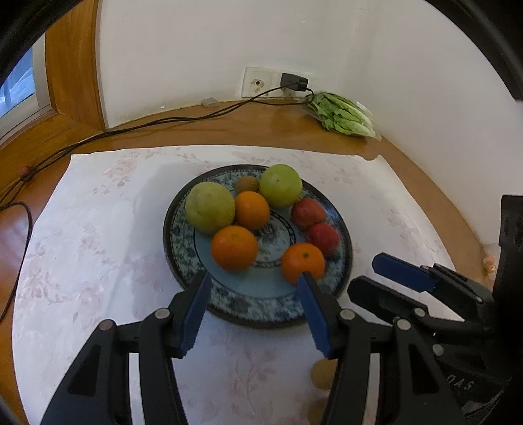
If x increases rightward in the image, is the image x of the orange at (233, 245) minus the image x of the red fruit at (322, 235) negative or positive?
Negative.
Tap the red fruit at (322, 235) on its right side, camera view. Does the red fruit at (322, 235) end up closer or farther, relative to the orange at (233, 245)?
Closer.
